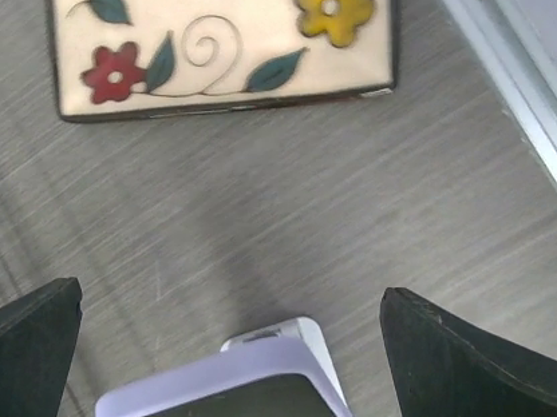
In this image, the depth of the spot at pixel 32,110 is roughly 346 mm.
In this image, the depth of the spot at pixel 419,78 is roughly 324 mm.
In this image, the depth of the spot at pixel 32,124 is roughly 346 mm.
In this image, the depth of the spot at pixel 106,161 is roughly 341 mm.
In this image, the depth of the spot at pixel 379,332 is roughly 325 mm.
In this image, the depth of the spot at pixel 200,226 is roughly 335 mm.
